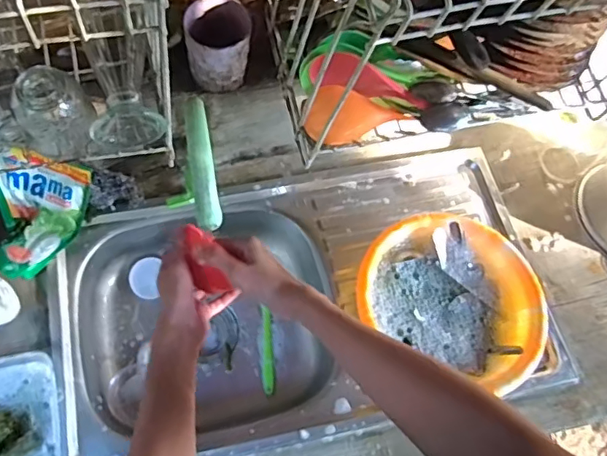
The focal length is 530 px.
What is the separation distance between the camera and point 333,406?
781 millimetres

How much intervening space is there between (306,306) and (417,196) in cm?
44.9

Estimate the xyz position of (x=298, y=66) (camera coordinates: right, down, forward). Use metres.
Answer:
(-0.008, -0.191, 0.622)

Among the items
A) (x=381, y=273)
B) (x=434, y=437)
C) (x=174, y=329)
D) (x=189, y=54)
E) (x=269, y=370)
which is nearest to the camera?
(x=434, y=437)

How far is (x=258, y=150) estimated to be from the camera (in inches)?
35.54

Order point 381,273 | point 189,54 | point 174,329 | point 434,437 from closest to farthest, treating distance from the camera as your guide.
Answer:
point 434,437 → point 174,329 → point 189,54 → point 381,273

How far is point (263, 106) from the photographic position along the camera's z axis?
31.02 inches

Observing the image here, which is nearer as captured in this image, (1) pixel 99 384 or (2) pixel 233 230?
(1) pixel 99 384

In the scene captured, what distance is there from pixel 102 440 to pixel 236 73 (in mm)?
536

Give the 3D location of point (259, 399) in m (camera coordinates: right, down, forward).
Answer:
(-0.076, 0.278, 0.881)

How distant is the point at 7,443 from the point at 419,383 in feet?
1.776

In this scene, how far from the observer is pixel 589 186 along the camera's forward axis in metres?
0.949

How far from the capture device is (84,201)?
0.759 m

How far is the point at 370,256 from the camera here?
2.624ft

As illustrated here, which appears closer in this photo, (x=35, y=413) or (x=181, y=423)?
(x=181, y=423)

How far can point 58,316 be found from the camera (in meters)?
0.767

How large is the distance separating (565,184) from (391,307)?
1.413 ft

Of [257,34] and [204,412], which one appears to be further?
[204,412]

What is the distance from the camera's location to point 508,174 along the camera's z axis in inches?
40.82

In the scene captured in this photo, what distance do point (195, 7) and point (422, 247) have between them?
470 millimetres

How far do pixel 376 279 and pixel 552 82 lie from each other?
13.47 inches

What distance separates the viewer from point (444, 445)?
18.13 inches

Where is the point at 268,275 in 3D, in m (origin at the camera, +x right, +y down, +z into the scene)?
(-0.040, 0.050, 0.578)
